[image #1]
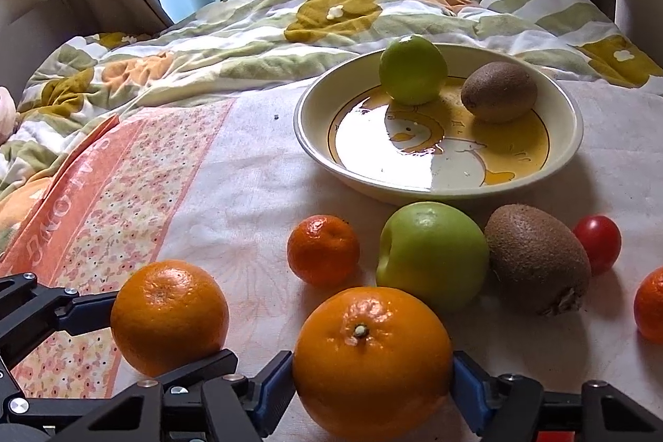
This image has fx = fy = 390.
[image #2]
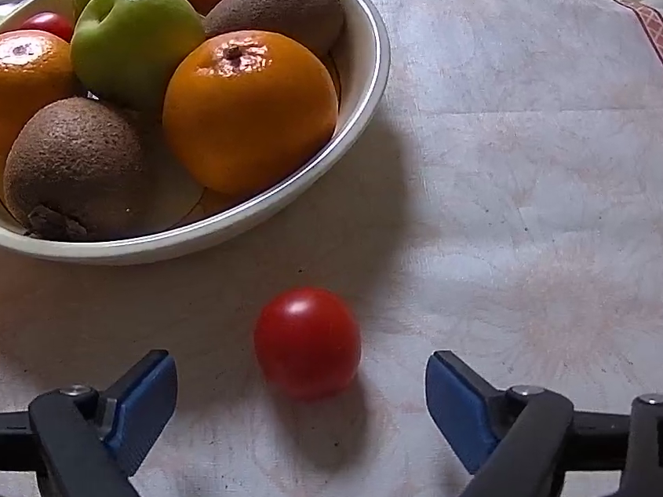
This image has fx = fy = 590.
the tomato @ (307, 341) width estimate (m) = 0.03
